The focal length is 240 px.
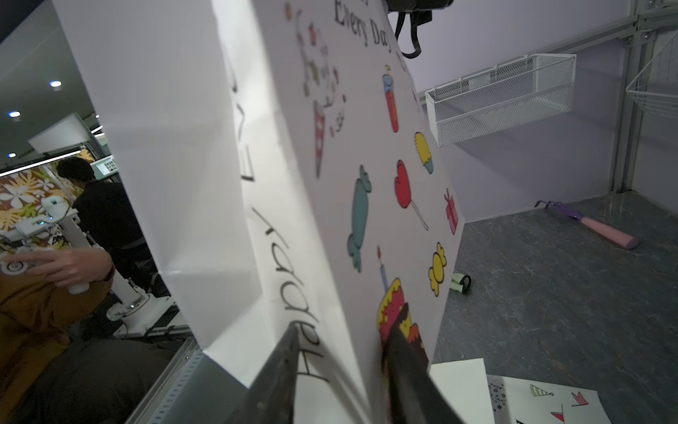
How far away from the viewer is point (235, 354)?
12.8 centimetres

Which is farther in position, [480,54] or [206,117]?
[480,54]

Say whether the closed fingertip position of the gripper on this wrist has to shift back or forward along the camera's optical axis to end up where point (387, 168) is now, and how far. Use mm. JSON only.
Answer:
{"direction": "forward", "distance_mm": 34}

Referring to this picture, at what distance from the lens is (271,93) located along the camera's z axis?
0.066 metres

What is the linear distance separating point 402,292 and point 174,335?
941 mm

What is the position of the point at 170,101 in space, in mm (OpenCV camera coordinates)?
(-64, -37, 90)

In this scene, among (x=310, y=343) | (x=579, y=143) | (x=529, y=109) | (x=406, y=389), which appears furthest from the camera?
(x=579, y=143)

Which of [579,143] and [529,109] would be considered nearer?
[529,109]

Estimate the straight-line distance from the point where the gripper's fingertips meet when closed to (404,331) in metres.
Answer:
0.031

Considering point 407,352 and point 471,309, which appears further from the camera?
point 471,309

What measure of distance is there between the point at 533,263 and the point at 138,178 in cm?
71.2

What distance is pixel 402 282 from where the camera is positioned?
11.5 cm

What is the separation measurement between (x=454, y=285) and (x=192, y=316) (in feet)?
1.867

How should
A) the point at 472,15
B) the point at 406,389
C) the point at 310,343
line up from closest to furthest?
the point at 406,389, the point at 310,343, the point at 472,15

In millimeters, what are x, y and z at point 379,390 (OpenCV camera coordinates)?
(14, 61, 84)

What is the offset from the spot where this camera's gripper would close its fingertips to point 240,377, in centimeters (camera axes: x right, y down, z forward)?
(-5.5, 3.6, 3.4)

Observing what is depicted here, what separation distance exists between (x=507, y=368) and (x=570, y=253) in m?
0.316

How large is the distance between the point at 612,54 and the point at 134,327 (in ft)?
5.056

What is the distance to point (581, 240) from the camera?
55.8cm

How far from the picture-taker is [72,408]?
58.3cm

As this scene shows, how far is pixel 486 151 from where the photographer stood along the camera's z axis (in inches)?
27.31

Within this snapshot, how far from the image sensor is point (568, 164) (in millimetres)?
663

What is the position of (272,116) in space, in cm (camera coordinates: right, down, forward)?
(-2.0, -2.4, 6.7)

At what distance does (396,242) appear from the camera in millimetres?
120

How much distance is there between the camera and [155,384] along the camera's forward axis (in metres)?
0.636

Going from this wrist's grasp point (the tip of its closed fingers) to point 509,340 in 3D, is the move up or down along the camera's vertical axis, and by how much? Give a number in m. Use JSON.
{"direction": "down", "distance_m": 0.183}

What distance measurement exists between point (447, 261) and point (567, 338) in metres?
0.434
